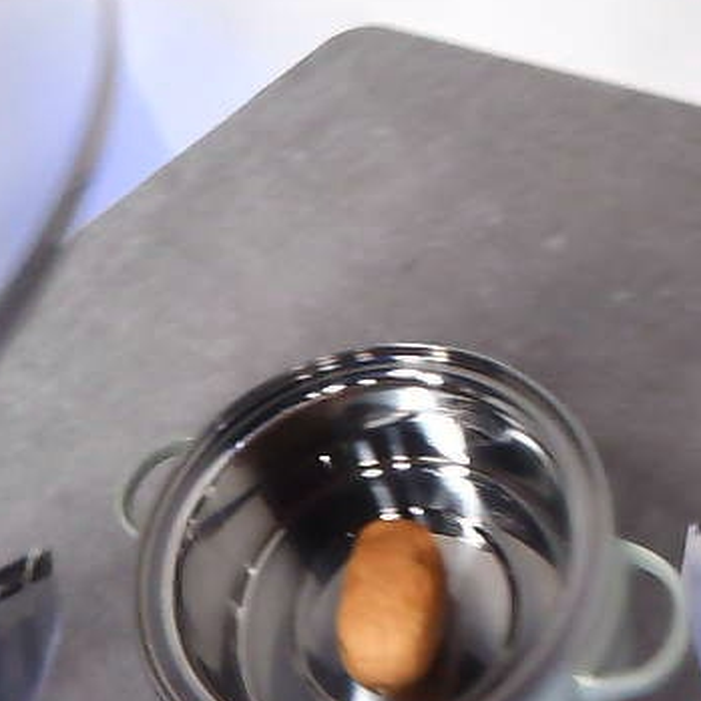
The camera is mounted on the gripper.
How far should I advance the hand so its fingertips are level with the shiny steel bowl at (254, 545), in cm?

35.3 cm ahead.

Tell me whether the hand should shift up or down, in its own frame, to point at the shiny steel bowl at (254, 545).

In the end effector's frame, the vertical direction toward the shiny steel bowl at (254, 545) is down.

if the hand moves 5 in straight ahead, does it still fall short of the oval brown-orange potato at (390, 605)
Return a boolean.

true

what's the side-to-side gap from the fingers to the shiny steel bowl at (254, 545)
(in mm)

Something like 73 mm to the left.

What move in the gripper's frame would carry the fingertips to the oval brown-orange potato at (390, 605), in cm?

Go 0.6 cm to the right, 18.2 cm down and 26.2 cm forward.

